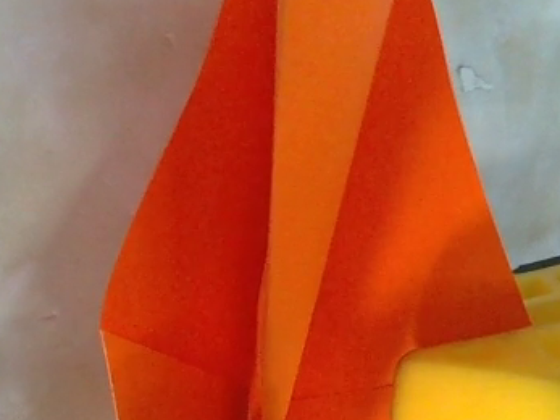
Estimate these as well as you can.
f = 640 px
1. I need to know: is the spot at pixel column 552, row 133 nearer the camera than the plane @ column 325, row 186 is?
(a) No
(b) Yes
(a) No
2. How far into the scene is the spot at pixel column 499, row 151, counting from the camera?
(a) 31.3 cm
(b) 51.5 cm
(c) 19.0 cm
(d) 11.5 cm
(c) 19.0 cm
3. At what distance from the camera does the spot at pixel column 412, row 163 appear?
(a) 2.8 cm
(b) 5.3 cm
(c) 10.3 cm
(c) 10.3 cm
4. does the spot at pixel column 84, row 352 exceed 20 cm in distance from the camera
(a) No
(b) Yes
(a) No
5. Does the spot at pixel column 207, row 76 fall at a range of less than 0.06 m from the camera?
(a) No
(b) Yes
(a) No
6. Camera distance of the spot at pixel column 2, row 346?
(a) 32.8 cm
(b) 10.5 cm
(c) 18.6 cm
(b) 10.5 cm
